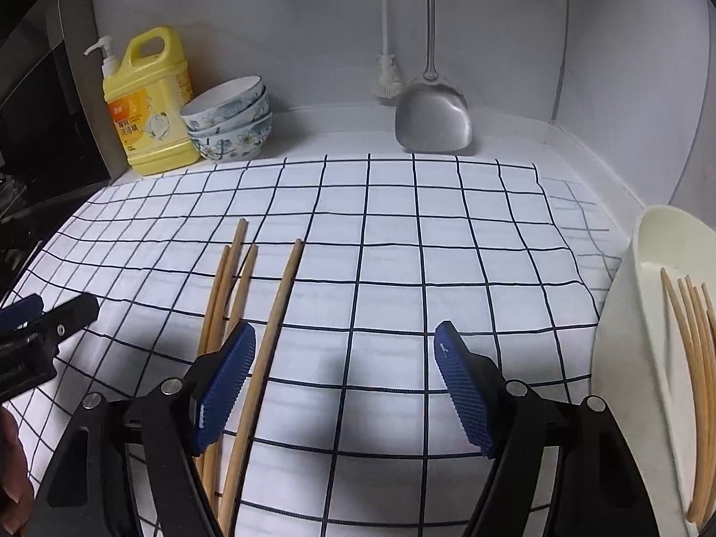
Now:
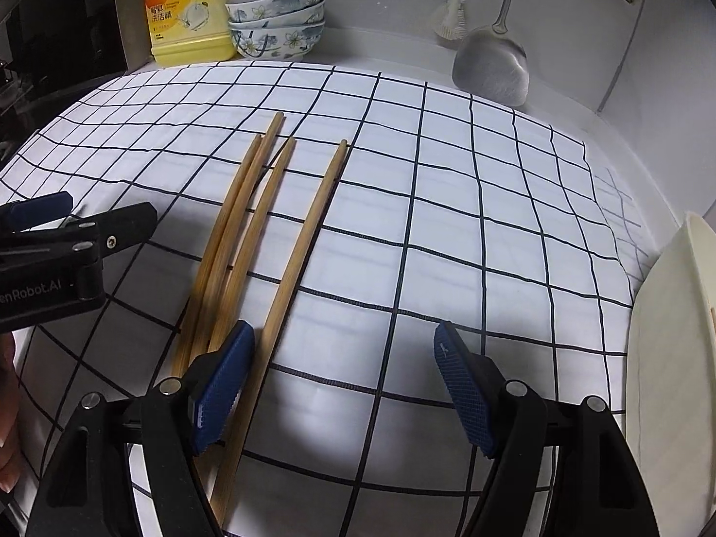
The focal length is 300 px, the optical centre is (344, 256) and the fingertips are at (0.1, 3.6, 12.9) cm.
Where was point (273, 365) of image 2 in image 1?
[255, 439]
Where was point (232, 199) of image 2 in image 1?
[211, 310]
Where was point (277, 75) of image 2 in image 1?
[237, 177]
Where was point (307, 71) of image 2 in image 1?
[263, 169]
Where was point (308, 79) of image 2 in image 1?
[264, 177]
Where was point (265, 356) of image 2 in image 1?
[248, 433]
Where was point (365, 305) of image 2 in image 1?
[320, 386]
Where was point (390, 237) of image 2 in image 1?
[338, 325]
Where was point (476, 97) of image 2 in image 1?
[418, 156]
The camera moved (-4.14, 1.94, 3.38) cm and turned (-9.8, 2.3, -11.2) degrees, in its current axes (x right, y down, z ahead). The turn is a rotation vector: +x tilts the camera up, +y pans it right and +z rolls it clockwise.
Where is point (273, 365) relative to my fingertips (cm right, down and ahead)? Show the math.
Match in image 1: (255, 439)
Lens distortion: too large to triangulate
Estimated depth ~ 11.6 cm
Right of the camera ~ -3.0 cm
Down from the camera ~ 4.5 cm
Offset = (right, down, depth) - fingertips = (-3.0, 4.5, 11.6) - (0.1, 3.6, 12.9) = (-3.1, 0.9, -1.3) cm
Between the fingers? maybe
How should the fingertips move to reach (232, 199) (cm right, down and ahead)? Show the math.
Match in image 1: (211, 310)
Lens distortion: too large to triangulate
Estimated depth ~ 16.4 cm
Right of the camera ~ -6.6 cm
Down from the camera ~ -3.4 cm
Offset = (right, down, depth) - fingertips = (-6.6, -3.4, 16.4) - (0.1, 3.6, 12.9) = (-6.7, -7.0, 3.5) cm
Between the fingers? no
